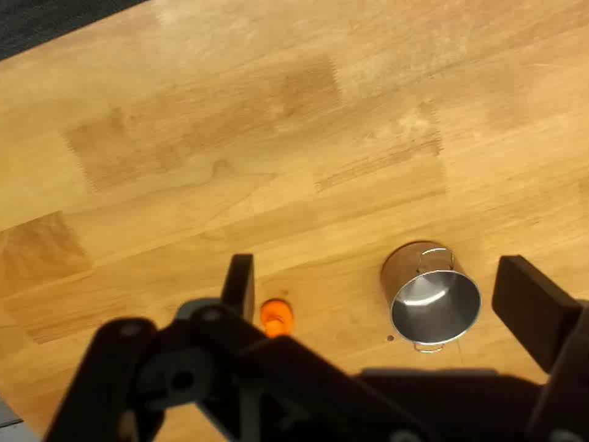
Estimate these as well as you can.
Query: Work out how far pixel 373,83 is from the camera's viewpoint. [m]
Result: That's 0.42 meters.
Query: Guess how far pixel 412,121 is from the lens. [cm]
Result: About 44 centimeters.
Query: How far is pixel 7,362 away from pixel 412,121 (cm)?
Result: approx 57 centimeters
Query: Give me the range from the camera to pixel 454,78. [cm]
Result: The camera is 42 centimeters from pixel 454,78.
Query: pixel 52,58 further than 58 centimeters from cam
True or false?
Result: False
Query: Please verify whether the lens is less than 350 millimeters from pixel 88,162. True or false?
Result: False
